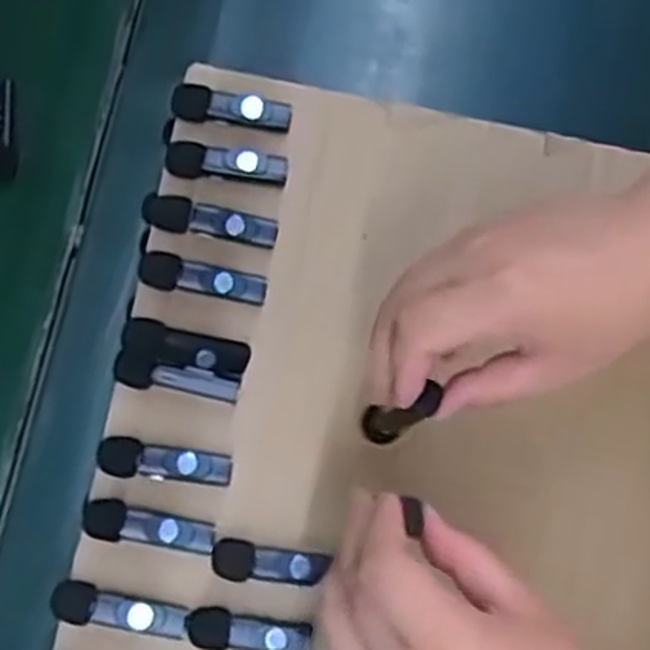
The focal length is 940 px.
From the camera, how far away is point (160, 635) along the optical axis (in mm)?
449

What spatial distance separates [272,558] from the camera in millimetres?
464

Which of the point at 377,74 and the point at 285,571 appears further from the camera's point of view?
the point at 377,74

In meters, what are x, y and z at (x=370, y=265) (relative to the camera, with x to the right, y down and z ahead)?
(0.024, -0.032, 0.506)

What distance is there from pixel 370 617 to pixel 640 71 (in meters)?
0.417

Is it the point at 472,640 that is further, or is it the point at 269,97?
the point at 269,97

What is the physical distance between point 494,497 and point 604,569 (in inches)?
2.23

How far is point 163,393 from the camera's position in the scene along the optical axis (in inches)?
18.51

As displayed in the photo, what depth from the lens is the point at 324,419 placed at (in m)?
0.476

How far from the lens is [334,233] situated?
506mm

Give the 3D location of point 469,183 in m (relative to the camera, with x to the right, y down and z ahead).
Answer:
(0.079, -0.078, 0.519)

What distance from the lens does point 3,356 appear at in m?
0.581

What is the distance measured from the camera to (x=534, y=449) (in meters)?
0.462

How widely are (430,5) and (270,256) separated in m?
0.205

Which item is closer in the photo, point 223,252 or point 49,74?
point 223,252

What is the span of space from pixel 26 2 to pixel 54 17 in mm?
18

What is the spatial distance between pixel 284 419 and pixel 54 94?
0.855ft

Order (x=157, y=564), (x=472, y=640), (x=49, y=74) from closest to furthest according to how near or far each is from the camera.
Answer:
(x=472, y=640)
(x=157, y=564)
(x=49, y=74)

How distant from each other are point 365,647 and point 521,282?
14.2 cm

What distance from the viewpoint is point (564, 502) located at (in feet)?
1.488

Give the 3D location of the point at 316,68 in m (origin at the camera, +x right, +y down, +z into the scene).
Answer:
(-0.005, -0.154, 0.562)

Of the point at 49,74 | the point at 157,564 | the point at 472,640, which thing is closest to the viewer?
the point at 472,640

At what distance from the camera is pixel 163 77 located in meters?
0.544
